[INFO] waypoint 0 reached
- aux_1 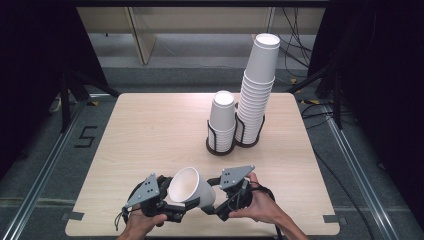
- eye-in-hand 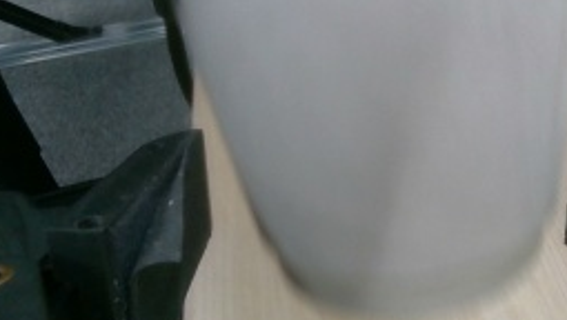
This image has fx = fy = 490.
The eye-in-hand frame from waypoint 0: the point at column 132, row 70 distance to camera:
1.23 meters
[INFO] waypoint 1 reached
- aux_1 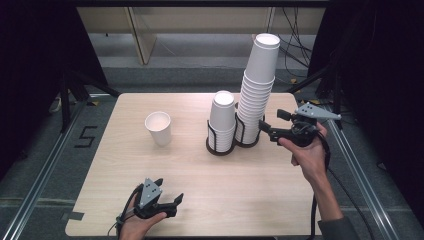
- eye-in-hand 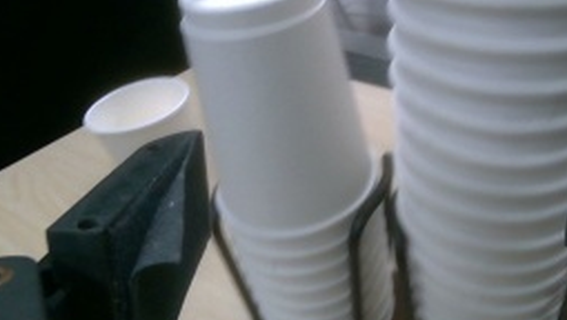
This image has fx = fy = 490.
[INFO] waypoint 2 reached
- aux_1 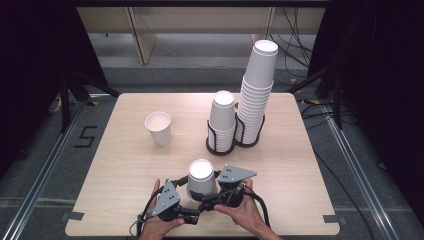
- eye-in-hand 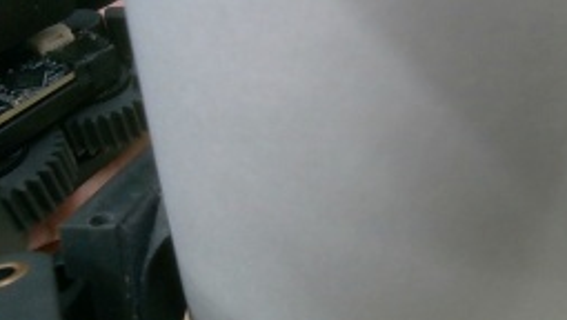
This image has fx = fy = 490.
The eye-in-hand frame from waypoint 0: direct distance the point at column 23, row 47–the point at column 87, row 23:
0.17 meters
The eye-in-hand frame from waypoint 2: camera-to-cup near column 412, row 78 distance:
0.04 meters
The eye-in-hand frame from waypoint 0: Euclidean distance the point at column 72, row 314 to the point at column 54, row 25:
1.38 meters
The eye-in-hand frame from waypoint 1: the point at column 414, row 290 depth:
0.24 meters
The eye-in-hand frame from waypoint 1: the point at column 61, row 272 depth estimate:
0.07 meters
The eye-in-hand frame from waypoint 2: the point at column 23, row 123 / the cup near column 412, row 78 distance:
0.10 meters
